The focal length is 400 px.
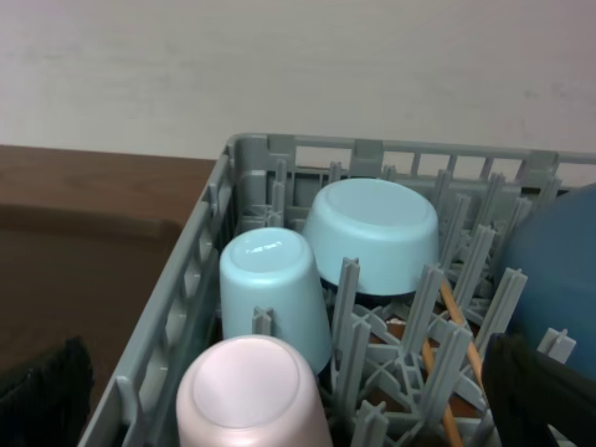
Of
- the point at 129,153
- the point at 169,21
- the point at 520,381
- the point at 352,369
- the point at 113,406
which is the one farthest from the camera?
the point at 129,153

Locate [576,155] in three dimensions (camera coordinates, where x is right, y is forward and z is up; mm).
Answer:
(285, 424, 70)

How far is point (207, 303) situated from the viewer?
285 mm

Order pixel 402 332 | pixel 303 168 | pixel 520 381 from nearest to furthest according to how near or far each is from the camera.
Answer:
pixel 520 381 → pixel 402 332 → pixel 303 168

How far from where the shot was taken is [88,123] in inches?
23.65

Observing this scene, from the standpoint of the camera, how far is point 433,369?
0.238m

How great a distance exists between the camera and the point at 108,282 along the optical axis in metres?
0.358

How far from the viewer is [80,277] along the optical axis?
0.362 m

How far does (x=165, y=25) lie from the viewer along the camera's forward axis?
52.9 cm

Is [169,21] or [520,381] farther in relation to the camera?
[169,21]

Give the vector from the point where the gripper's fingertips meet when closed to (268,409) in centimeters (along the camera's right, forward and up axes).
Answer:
(-0.6, 5.6, -3.5)

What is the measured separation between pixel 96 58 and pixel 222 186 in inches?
13.88

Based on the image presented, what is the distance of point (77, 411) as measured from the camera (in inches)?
3.45

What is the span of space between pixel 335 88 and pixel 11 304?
1.488ft

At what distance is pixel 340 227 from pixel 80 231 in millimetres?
297

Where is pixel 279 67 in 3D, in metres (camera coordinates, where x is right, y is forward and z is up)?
(-0.025, 0.550, 0.214)

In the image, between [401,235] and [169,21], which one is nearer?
[401,235]

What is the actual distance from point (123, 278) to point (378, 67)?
41.4 cm

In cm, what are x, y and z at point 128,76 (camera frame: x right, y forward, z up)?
(-24.4, 56.4, 21.1)

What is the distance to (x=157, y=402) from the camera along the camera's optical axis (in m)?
0.197

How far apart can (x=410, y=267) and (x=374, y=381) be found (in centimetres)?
8.3

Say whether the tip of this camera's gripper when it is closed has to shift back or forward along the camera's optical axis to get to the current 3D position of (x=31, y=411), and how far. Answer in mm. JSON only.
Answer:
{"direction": "back", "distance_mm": 22}

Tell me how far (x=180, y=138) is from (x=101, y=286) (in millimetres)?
314

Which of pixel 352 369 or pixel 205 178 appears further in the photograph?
pixel 205 178

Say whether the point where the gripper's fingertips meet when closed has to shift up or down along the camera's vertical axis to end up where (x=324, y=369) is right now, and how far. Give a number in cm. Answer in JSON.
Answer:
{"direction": "down", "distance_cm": 6.5}

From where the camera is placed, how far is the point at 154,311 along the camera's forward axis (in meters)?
0.199

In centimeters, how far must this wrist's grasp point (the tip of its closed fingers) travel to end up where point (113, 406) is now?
10.5
